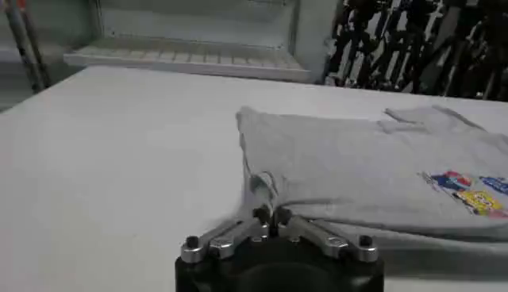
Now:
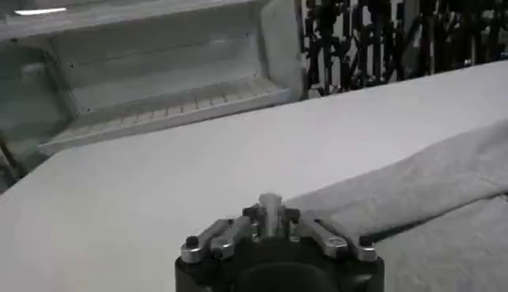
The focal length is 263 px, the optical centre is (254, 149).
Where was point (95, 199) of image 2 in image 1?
[126, 116]
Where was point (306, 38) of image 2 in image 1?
[340, 25]
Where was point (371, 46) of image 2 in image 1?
[397, 52]
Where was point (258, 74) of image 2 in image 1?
[283, 47]
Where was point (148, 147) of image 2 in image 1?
[173, 86]
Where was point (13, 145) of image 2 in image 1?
[42, 47]
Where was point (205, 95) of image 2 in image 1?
[228, 52]
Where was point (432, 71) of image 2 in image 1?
[445, 94]
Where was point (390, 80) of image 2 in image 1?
[404, 90]
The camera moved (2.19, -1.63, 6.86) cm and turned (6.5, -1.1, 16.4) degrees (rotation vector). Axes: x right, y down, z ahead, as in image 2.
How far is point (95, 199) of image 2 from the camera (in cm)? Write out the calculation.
Match in image 1: (126, 116)
Lens distortion: small
With the camera's turn undone = (126, 116) rotated by (-6.5, 1.1, -16.4) degrees = (132, 182)
Shift in x = 132 - 95 = 37 px
Pixels from centre = 132 - 254 = -122 px
Depth = (focal length × move right - pixels from centre × move ahead) / shift = (263 × 2.19 - (-122) × 6.86) / 37 = (575.97 - (-836.92)) / 37 = 1412.89 / 37 = 38.2 cm
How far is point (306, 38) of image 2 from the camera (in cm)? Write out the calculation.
Match in image 1: (340, 25)
Lens distortion: small
With the camera's turn undone = (340, 25) rotated by (-6.5, 1.1, -16.4) degrees = (308, 40)
Shift in x = 308 - 306 = 2 px, too small to triangulate
Estimated depth ≈ 126.5 cm
